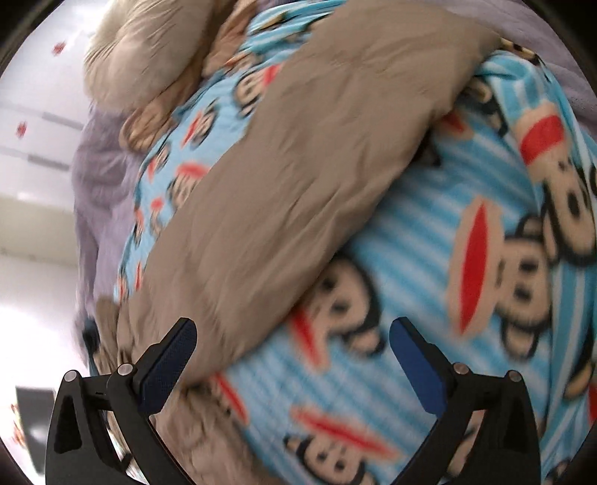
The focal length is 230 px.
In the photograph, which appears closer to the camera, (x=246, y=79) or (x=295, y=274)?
(x=295, y=274)

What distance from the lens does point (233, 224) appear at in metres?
0.17

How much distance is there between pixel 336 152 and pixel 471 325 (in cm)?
12.4

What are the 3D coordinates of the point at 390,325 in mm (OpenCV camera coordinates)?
(54, 39, 114)

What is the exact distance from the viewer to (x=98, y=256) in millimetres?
689

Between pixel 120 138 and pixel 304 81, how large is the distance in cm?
52.0

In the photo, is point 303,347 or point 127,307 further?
point 127,307

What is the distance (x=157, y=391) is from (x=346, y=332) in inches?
4.14

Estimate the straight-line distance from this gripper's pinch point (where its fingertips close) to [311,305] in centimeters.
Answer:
1.9

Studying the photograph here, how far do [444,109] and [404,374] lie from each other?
14.5cm

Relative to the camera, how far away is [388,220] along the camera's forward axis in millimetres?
123

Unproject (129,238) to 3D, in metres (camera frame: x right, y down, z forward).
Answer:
(-0.367, -0.035, 0.423)

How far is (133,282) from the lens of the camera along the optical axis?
37.6 cm

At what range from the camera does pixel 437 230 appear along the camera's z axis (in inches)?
4.18

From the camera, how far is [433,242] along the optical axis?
10.7 cm

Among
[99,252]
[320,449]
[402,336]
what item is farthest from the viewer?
[99,252]

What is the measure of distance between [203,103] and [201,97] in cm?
2.4

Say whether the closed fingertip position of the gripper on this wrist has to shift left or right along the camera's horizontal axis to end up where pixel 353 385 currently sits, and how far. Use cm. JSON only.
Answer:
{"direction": "right", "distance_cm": 3.6}

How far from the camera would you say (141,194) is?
370 mm

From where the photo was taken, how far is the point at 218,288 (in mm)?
164

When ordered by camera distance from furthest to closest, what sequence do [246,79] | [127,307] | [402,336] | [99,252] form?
[99,252]
[127,307]
[246,79]
[402,336]

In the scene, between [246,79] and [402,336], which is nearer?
[402,336]

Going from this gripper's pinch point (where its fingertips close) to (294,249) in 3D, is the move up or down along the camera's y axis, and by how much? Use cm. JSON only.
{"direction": "up", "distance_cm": 4.0}

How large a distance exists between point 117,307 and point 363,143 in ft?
1.56

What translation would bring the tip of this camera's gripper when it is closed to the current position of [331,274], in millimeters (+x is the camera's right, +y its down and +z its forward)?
(23, -24, 10)

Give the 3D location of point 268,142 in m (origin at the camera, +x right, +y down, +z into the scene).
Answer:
(-0.019, -0.088, 0.165)

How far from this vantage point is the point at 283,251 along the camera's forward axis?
14.0cm
